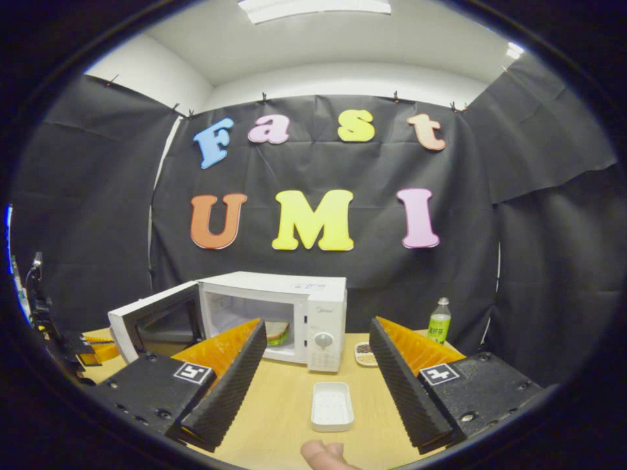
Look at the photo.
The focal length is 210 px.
i need the depth for the small dish @ (364, 354)
0.524 metres
Given pixel (261, 200) and the green bottle @ (439, 321), return the one closer to the camera.
the green bottle @ (439, 321)
Next, the distance between the door @ (154, 323) and the small dish @ (364, 354).
0.577 metres
How much larger is the depth of pixel (245, 256) than that of the door @ (154, 323)?
0.614 metres
